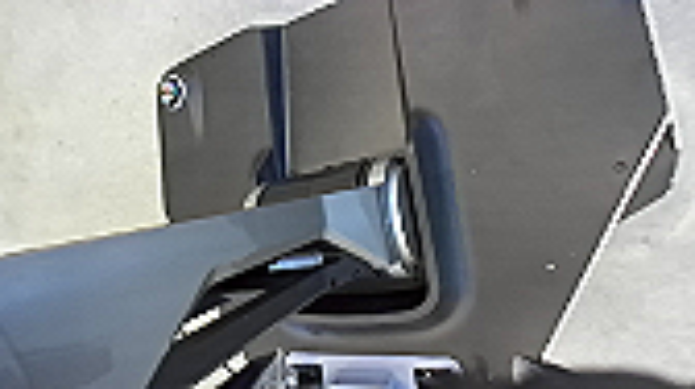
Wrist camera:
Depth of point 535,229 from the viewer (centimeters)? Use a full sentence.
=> From the viewpoint of this photo, point 535,229 is 35.5 centimeters away.
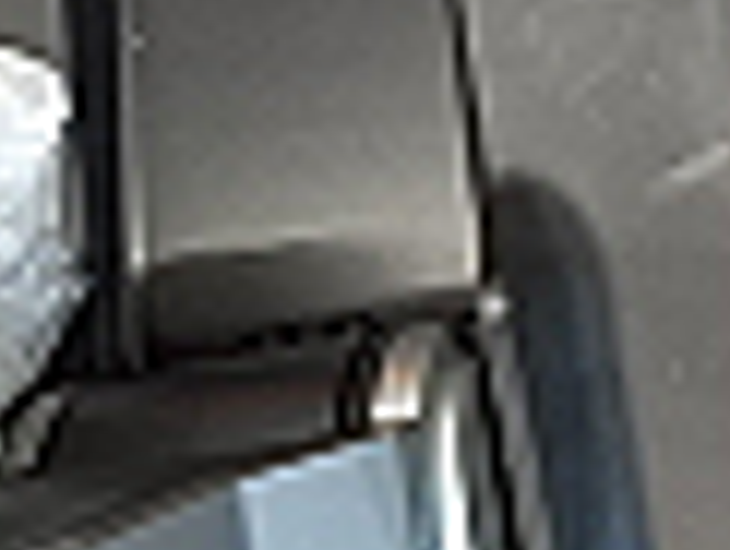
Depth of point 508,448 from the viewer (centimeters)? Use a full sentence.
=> From the viewpoint of this photo, point 508,448 is 36.6 centimeters away.
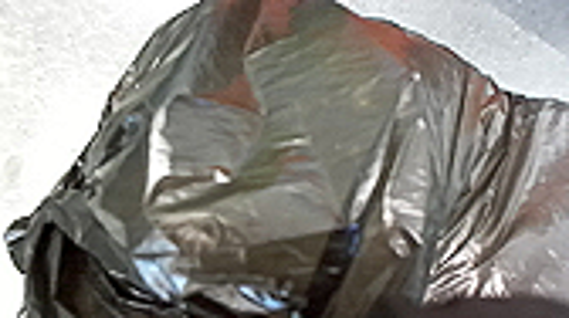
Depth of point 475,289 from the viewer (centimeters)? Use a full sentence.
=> From the viewpoint of this photo, point 475,289 is 12.3 centimeters away.
